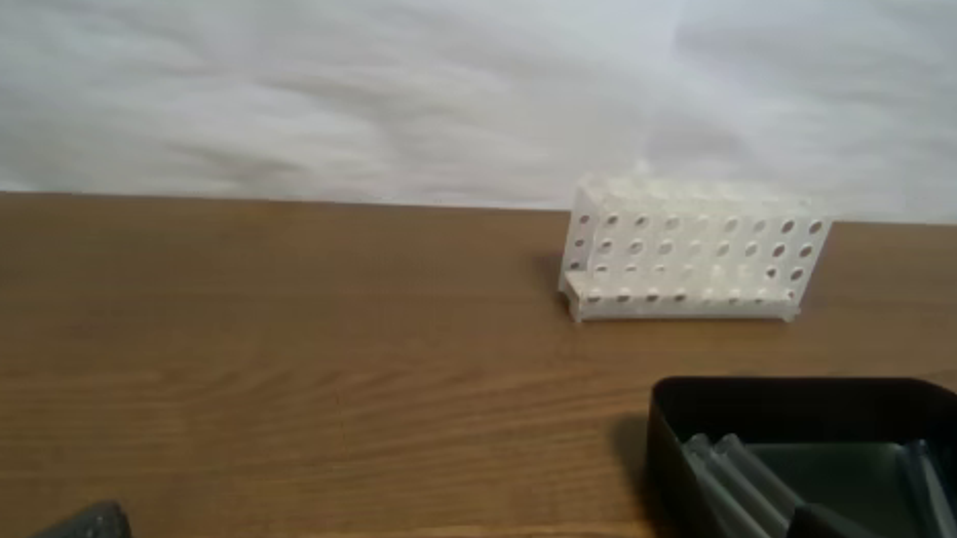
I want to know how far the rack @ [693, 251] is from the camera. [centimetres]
I'd estimate 47.3 centimetres.
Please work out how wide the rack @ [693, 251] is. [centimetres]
It's about 9.9 centimetres across.
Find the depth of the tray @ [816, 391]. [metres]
Its depth is about 0.367 metres.
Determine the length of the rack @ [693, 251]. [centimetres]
around 19.0 centimetres
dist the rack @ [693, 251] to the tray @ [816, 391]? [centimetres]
approx 14.0 centimetres
